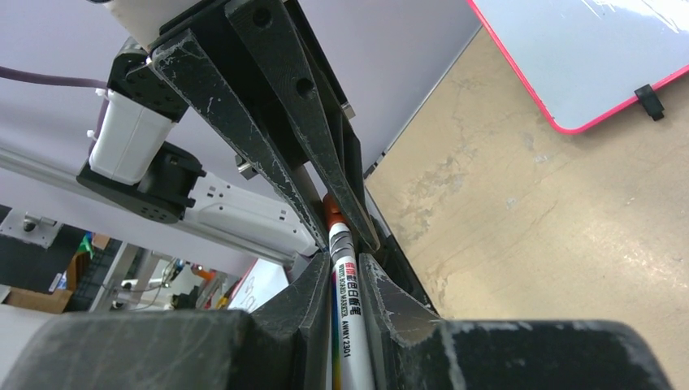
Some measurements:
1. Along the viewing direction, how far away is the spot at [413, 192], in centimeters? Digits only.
65.5
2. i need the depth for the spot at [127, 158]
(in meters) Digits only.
0.382
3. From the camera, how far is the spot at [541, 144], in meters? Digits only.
0.473
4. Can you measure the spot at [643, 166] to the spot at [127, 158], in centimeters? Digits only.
54.9
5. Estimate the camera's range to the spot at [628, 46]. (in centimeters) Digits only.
36.9
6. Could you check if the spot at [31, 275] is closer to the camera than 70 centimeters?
no
